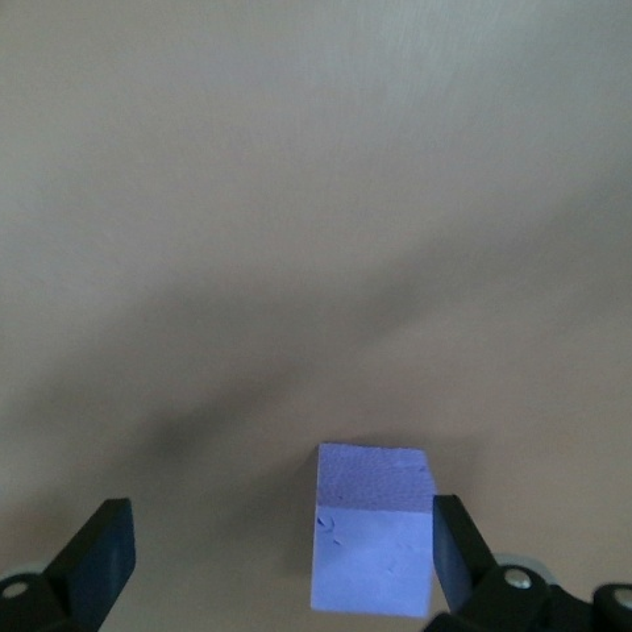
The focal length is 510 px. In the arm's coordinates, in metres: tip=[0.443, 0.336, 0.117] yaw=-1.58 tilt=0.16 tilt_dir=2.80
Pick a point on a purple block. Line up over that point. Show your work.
Purple block: at (373, 529)
Going straight down, the gripper lands at: (307, 368)
Offset right in the picture ≈ 0.032 m
Offset up in the picture ≈ -0.052 m
Picture right, in the arm's axes = (cos(yaw), sin(yaw)) = (cos(-1.58), sin(-1.58)) = (-0.009, -1.000)
Picture up, in the arm's axes = (-sin(yaw), cos(yaw)) = (1.000, -0.009)
Move = offset right × picture right + offset up × picture up = 0.032 × (-0.009, -1.000) + (-0.052) × (1.000, -0.009) = (-0.052, -0.032) m
New position = tip + move = (0.443, 0.336) + (-0.052, -0.032) = (0.391, 0.304) m
Length of the move = √((-0.052)² + (-0.032)²) = 0.061 m
Already lined up (within 0.02 m)? 0.061 ≥ 0.02, so no
